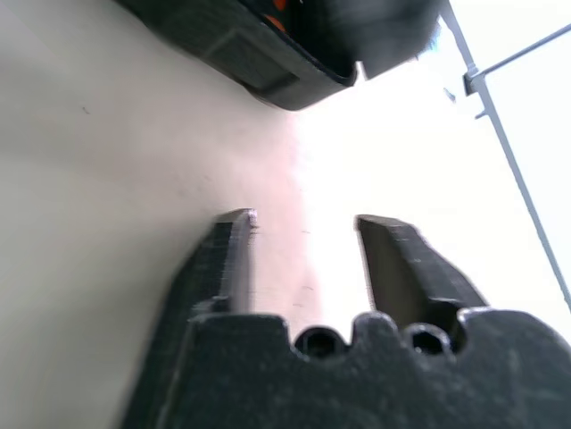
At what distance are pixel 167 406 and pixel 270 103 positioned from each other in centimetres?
12.0

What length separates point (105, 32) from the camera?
0.312ft

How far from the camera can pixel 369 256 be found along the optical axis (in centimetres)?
11.0

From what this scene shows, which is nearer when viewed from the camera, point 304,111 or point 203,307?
point 203,307

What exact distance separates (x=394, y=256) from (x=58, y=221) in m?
0.074

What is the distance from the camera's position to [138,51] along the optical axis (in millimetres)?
101

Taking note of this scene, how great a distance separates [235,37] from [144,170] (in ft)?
0.179

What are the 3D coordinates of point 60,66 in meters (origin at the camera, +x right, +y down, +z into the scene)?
(-0.053, -0.034, 0.083)

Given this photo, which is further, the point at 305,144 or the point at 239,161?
the point at 305,144

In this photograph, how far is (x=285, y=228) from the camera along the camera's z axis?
0.127 metres

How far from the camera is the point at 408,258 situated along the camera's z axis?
2.99 inches

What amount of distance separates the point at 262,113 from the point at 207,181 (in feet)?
0.156

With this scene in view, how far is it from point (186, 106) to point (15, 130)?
4.8 centimetres

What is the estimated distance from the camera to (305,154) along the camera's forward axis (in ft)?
0.506

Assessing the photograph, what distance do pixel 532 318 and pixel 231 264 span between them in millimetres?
57

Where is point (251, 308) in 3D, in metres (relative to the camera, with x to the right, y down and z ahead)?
(-0.008, 0.027, 0.097)

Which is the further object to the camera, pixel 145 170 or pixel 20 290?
pixel 145 170

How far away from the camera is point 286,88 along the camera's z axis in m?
0.139

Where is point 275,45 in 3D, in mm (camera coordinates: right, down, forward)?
(-2, -55, 117)

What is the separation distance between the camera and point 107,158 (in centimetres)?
8.5

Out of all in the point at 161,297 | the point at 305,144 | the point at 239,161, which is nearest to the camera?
the point at 161,297

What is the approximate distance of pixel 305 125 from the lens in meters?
0.161

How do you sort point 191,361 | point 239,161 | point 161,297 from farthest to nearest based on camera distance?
point 239,161
point 161,297
point 191,361
